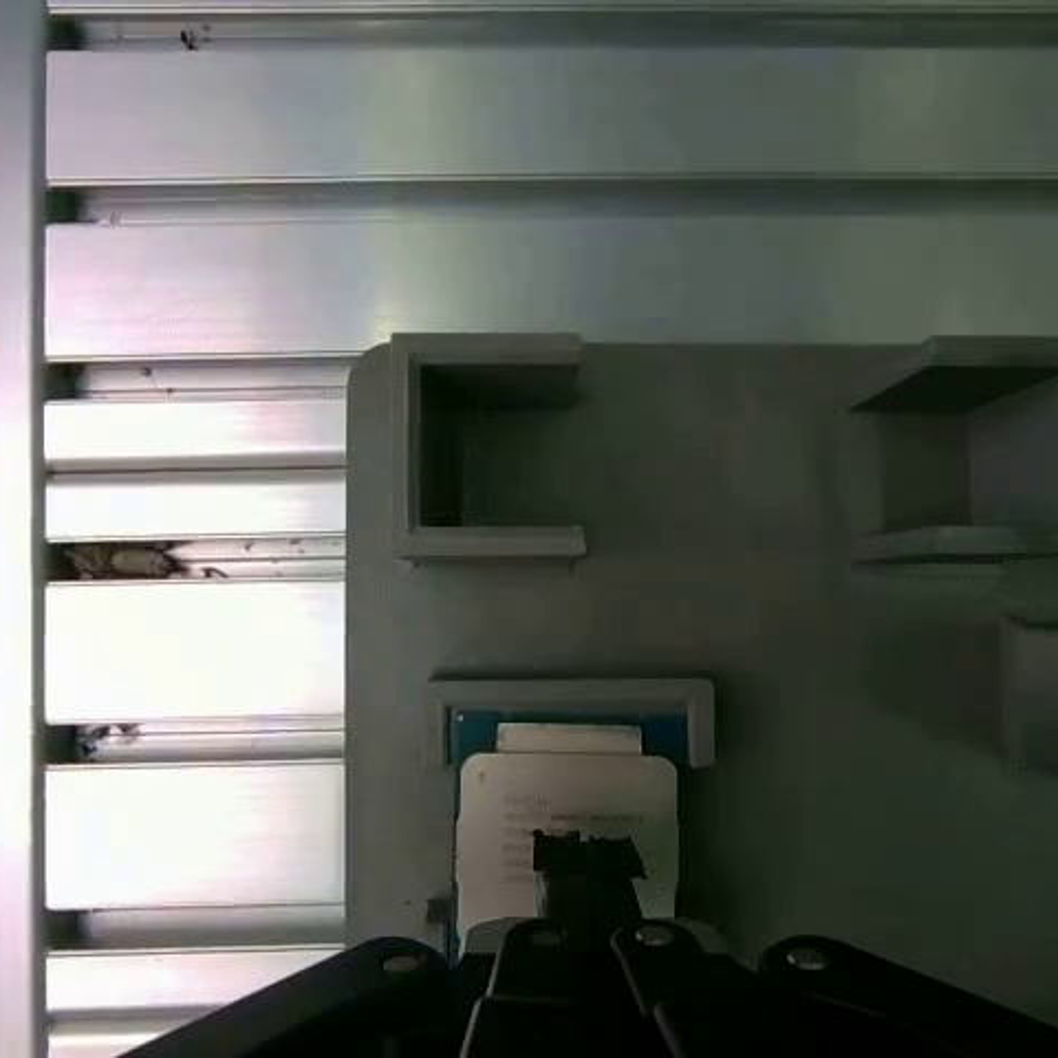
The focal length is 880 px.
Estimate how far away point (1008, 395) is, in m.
0.171
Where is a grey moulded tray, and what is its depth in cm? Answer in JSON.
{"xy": [997, 428], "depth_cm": 17.6}
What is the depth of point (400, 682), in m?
0.184
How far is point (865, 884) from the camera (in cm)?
18.5
